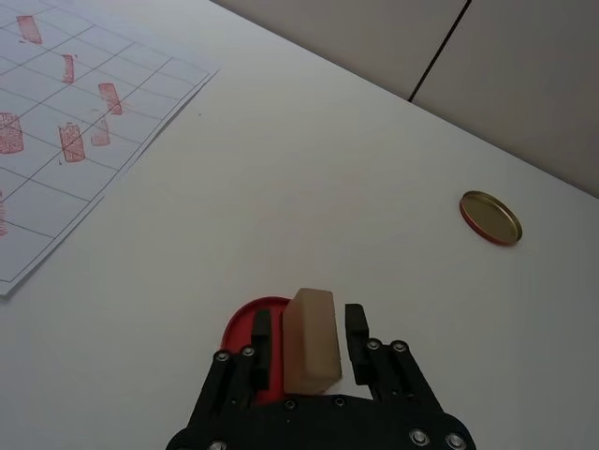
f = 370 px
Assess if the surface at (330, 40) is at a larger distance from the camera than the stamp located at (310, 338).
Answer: Yes.
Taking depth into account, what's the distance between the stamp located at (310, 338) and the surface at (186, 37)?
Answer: 35 cm.
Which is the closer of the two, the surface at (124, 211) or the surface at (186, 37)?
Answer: The surface at (124, 211).
